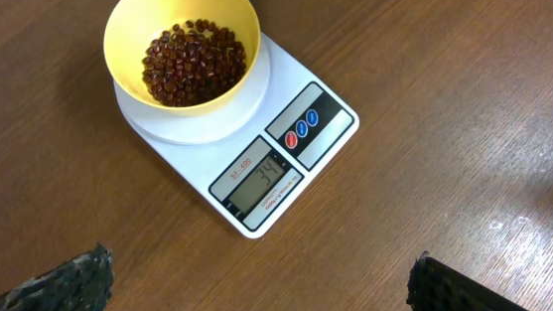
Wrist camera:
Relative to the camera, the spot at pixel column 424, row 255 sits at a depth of 29.2 cm.
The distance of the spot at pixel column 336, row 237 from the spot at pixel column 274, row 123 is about 11.8 cm.
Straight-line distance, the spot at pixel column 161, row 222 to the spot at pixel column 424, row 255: 24.0 cm.
